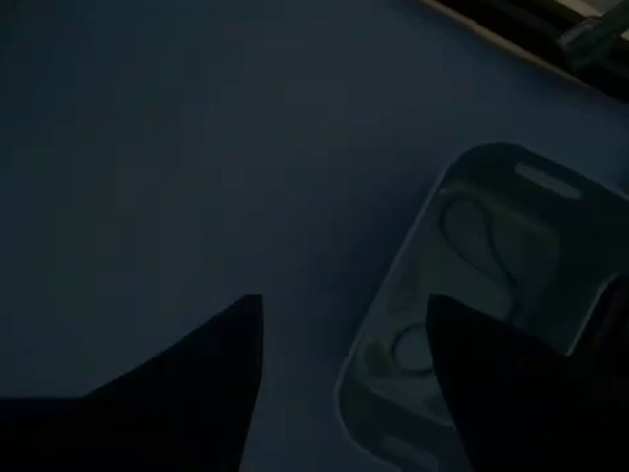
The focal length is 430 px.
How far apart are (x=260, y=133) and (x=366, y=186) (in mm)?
68

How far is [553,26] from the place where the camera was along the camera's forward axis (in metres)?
0.236

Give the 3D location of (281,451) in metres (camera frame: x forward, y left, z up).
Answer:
(0.245, 0.019, -0.125)

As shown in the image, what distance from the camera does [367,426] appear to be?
8.24 inches

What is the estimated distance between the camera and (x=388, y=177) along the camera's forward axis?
24.7 centimetres

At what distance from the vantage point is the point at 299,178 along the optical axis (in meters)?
0.245

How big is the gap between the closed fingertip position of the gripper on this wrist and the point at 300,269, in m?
0.137

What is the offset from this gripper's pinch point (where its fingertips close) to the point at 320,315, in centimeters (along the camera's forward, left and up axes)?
(13.6, 0.6, -2.6)

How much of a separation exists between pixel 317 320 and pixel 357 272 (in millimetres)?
36

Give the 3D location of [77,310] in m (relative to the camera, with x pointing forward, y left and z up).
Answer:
(0.240, 0.135, -0.042)

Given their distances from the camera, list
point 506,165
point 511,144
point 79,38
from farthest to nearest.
point 79,38, point 506,165, point 511,144

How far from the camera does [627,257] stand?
0.647 ft

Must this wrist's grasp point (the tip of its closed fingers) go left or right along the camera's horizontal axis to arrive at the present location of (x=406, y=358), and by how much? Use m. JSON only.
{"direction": "right", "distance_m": 0.044}

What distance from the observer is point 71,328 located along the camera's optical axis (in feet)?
0.786

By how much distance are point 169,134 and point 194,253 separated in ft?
0.227

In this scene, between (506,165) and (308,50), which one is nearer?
(506,165)

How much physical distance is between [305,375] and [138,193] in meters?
0.142

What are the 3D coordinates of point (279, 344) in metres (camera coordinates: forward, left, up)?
(0.244, 0.020, -0.062)

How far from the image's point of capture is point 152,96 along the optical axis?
241 mm

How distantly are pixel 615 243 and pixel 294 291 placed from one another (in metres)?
0.162

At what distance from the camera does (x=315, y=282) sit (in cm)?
24.5

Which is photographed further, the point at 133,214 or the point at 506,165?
the point at 133,214

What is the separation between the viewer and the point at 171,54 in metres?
0.241

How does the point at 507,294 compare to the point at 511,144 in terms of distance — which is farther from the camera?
the point at 507,294

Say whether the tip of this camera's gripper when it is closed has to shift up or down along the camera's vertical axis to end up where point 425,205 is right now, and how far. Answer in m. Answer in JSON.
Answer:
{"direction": "up", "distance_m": 0.033}

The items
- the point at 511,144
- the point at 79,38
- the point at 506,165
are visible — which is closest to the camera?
the point at 511,144

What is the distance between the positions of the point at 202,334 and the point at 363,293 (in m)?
0.174
